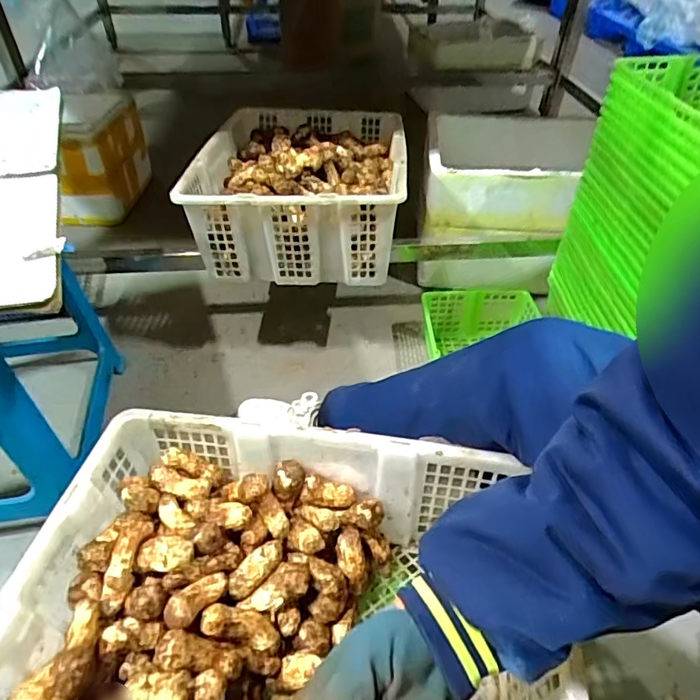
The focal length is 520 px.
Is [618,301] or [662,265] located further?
[618,301]

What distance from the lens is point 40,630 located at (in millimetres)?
448

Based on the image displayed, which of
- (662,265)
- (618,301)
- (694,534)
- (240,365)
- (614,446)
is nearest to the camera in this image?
(694,534)

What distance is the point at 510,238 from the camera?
0.97 meters

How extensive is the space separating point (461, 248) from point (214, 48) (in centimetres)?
117.5

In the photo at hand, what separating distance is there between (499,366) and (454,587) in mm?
238

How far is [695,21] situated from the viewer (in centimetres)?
206.1

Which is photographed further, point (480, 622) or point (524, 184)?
point (524, 184)

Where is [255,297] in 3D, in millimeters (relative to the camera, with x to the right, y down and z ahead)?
(-204, -113, 1114)

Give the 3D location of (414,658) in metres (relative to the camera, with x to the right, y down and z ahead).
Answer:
(0.039, 0.189, 0.317)

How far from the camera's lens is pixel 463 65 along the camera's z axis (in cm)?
158.7

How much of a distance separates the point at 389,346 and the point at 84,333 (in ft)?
1.83

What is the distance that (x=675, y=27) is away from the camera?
2.13 meters

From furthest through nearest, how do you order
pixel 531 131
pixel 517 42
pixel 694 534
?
pixel 517 42
pixel 531 131
pixel 694 534

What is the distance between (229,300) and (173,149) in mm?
821

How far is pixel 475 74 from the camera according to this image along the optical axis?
1.65 meters

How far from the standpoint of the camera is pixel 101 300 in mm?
1015

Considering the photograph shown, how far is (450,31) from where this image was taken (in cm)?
160.5

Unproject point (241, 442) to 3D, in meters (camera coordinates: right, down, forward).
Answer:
(-0.120, 0.103, 0.575)

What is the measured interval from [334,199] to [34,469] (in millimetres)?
537

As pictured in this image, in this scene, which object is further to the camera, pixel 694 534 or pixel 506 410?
pixel 506 410

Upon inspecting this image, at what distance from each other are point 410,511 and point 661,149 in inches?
22.92

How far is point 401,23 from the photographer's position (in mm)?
1994
